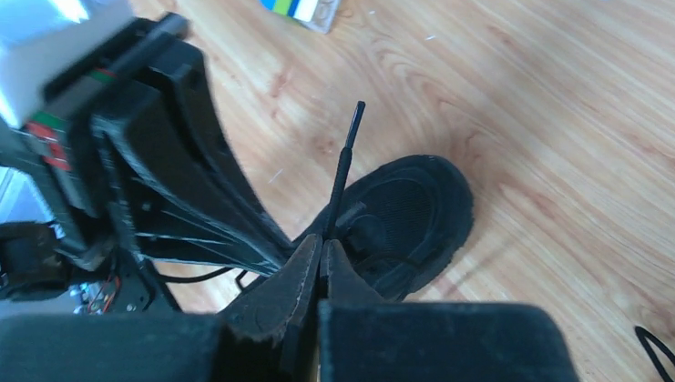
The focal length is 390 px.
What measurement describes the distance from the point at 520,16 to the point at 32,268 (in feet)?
1.750

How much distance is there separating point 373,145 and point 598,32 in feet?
0.621

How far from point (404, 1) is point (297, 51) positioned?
11.8 cm

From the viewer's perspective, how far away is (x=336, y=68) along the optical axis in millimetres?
382

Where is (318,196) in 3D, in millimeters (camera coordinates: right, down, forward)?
(-19, 5, 387)

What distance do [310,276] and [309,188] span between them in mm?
293

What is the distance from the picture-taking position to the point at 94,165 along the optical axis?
13.3cm

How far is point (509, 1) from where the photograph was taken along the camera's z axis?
0.309 m

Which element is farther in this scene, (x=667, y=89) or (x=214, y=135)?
(x=667, y=89)

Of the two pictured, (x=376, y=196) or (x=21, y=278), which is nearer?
(x=376, y=196)

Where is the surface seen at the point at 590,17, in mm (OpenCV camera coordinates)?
(184, -126, 282)

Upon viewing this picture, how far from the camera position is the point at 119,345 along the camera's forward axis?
0.105ft

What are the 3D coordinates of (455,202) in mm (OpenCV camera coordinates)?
(81, 8, 267)

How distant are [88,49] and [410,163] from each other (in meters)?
0.208

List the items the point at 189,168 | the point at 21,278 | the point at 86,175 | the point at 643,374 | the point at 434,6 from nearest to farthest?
the point at 86,175 → the point at 189,168 → the point at 643,374 → the point at 434,6 → the point at 21,278

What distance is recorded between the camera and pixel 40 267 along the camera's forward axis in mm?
424

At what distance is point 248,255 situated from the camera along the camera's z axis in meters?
0.196

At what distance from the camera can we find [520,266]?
298mm

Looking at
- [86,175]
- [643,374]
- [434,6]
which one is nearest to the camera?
[86,175]

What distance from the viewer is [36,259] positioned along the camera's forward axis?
0.425 meters

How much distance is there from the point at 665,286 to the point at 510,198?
11.2cm

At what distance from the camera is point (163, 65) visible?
138mm

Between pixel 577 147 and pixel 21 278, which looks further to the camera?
pixel 21 278
